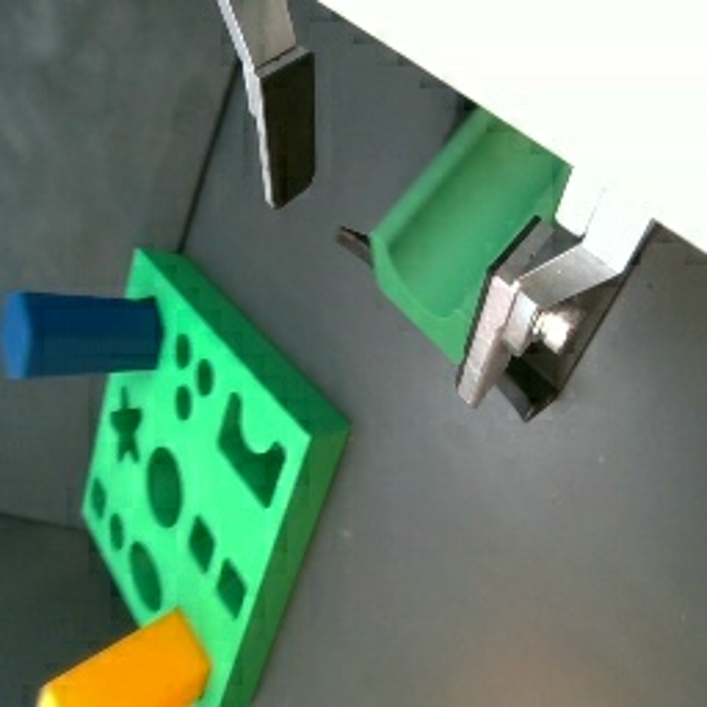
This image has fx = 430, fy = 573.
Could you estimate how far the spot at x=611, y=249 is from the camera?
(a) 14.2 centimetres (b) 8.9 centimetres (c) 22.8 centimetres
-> (b)
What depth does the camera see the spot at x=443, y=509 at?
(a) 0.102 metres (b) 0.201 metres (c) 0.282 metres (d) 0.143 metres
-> (c)
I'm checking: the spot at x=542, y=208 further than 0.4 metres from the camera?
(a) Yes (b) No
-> (b)
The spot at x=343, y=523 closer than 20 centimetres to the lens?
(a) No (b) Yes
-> (a)
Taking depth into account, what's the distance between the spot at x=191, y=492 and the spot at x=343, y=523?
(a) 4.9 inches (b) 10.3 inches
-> (a)
